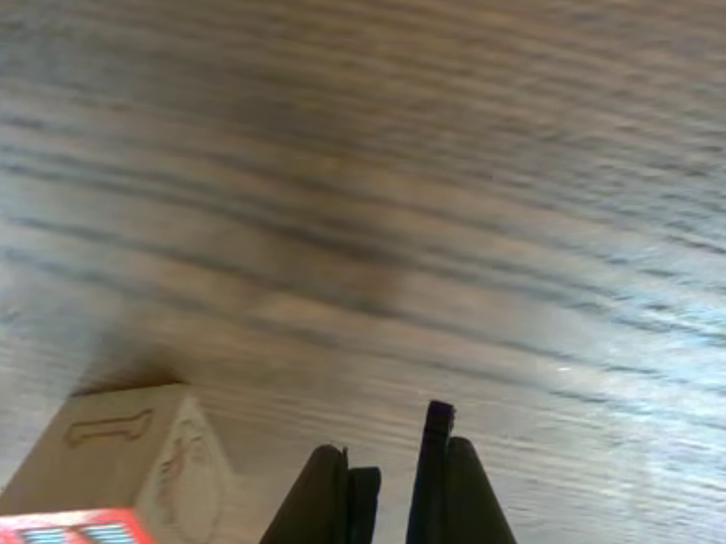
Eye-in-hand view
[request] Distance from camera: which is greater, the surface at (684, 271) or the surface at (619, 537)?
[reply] the surface at (619, 537)
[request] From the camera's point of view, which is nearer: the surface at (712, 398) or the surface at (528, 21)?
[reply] the surface at (528, 21)
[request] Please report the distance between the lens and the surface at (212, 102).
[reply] 0.092 m
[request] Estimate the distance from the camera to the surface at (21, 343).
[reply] 0.122 m
